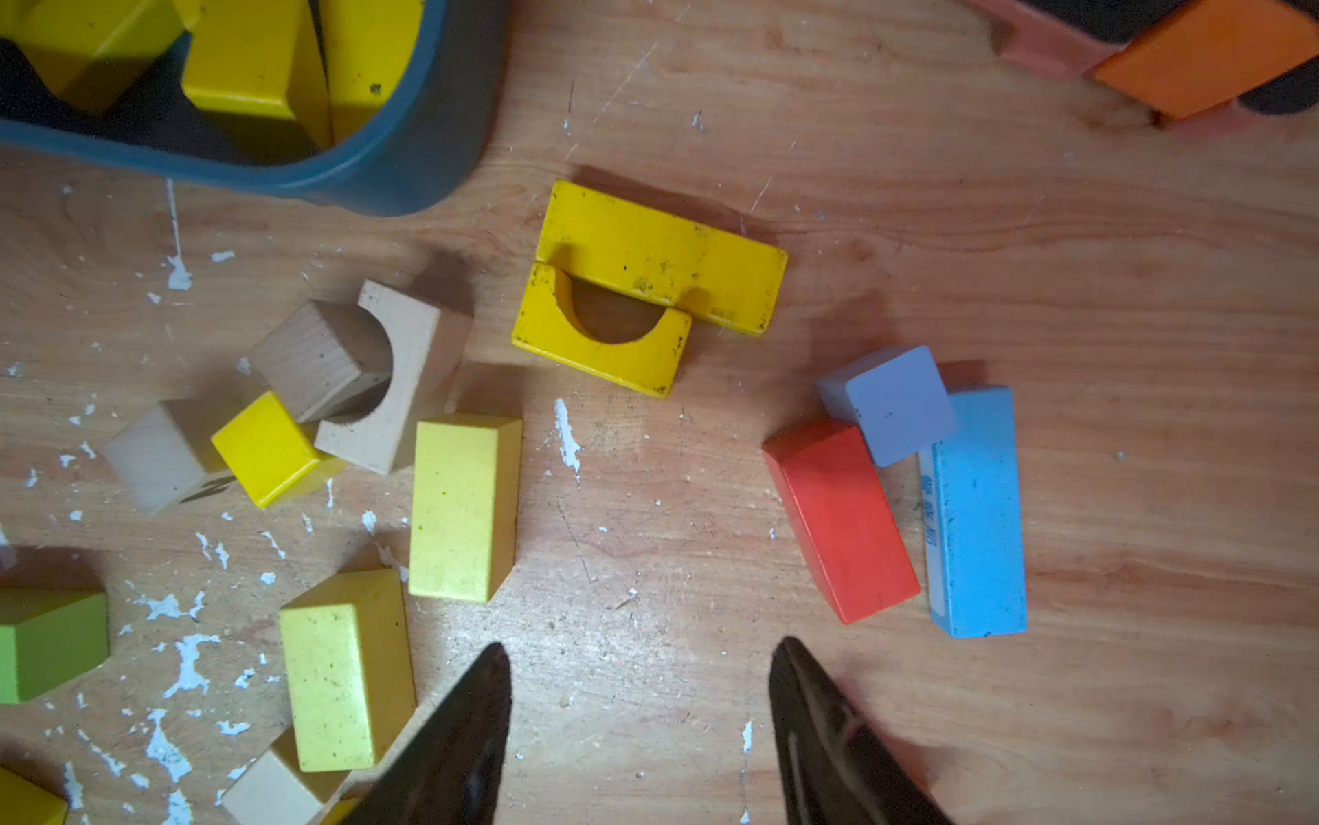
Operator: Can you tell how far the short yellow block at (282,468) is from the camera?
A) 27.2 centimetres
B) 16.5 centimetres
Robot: B
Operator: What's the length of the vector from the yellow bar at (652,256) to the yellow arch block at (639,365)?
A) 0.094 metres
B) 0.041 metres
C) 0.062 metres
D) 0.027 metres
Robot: B
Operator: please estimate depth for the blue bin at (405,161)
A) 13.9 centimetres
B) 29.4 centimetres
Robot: A
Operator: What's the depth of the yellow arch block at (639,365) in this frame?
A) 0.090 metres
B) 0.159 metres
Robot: B
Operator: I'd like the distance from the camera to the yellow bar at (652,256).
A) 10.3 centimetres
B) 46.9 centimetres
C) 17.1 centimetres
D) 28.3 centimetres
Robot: C
